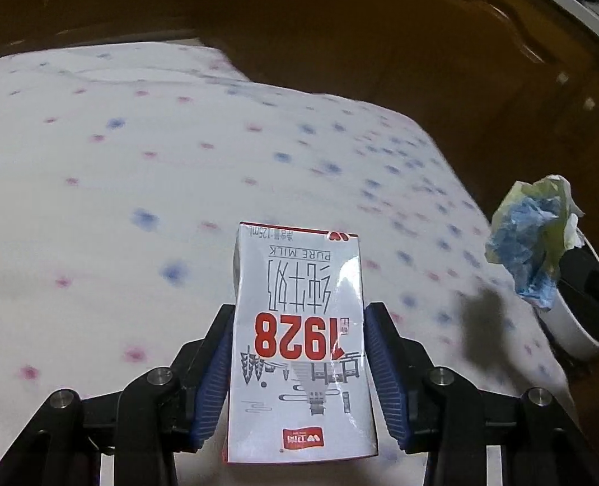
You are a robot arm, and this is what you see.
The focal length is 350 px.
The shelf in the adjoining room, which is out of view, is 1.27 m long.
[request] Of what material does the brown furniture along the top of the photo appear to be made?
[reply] Dark, polished wood
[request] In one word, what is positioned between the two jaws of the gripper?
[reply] Carton
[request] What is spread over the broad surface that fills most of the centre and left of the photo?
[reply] It is a white cloth with pink and blue spots.
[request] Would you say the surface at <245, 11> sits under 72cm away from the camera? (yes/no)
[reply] No.
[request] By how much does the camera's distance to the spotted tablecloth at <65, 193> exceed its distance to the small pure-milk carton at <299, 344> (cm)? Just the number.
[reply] 7.9
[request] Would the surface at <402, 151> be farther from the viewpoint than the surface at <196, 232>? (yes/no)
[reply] Yes.
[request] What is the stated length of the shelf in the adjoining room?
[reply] 1.27 m
